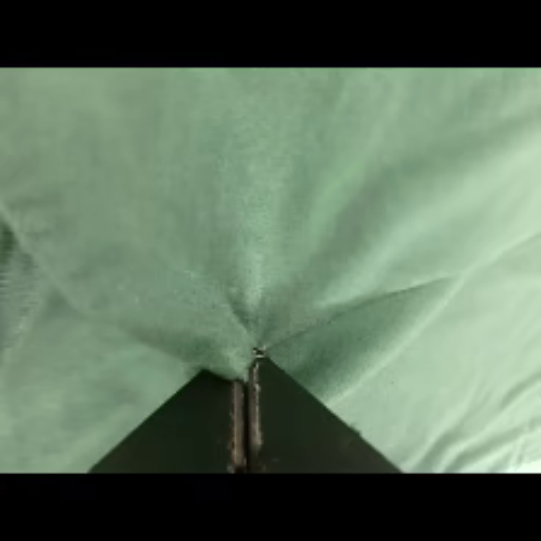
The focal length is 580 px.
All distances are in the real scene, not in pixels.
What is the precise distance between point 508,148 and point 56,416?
21.3 cm

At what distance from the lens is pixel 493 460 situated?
1.301ft

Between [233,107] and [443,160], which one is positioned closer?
[233,107]

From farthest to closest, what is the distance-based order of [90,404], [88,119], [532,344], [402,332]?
[532,344] → [402,332] → [90,404] → [88,119]

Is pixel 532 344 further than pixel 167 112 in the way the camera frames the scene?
Yes

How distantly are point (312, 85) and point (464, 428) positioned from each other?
253 mm

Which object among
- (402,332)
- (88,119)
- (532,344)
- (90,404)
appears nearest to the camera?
(88,119)

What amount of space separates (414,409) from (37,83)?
0.248 meters

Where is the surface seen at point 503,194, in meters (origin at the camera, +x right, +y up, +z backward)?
(0.115, 0.039, -0.264)

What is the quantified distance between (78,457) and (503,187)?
21.2cm

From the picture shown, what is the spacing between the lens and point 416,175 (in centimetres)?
23.0

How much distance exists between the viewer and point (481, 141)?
0.240 m

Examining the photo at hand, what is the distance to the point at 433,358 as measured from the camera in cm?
30.0

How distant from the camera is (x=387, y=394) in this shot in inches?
11.54

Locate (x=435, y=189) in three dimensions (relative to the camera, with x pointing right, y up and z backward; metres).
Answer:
(0.076, 0.037, -0.240)

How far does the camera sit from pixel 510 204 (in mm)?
271

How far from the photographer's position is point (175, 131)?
169 millimetres

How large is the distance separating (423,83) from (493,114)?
4.5cm

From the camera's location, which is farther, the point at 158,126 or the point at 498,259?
the point at 498,259

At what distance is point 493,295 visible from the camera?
0.992ft

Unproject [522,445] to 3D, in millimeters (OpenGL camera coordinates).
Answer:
(192, -118, -411)

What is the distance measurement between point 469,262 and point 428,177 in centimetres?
6.0

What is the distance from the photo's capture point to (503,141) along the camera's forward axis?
0.812 feet
